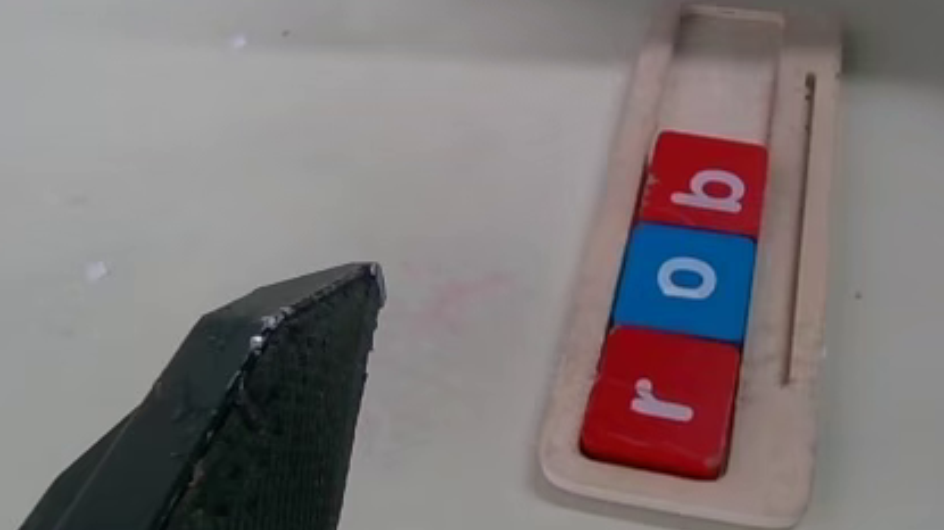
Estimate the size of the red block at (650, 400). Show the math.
True span ~ 3.0 cm
Edge pixels: (594, 390), (731, 415)
Apparent span = sqrt((731 - 594)**2 + (415 - 390)**2) = 139 px
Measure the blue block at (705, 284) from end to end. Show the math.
True span ~ 3.1 cm
Edge pixels: (622, 271), (750, 292)
Apparent span = sqrt((750 - 622)**2 + (292 - 271)**2) = 130 px
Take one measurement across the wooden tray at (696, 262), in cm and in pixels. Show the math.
True span ~ 6.0 cm
Edge pixels: (585, 252), (828, 276)
Apparent span = sqrt((828 - 585)**2 + (276 - 252)**2) = 244 px
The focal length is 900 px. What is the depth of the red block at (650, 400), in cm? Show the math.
Distance from the camera = focal length * true span / apparent span = 900 * 3.0 / 139 = 19.4 cm
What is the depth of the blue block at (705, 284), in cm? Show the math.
Distance from the camera = focal length * true span / apparent span = 900 * 3.1 / 130 = 21.5 cm
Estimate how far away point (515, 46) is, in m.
0.275
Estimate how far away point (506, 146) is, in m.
0.250
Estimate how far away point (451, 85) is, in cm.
26.5
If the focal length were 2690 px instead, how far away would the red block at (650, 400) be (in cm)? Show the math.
Distance from the camera = focal length * true span / apparent span = 2690 * 3.0 / 139 = 58.1 cm
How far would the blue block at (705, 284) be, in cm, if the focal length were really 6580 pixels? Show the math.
Distance from the camera = focal length * true span / apparent span = 6580 * 3.1 / 130 = 156.9 cm
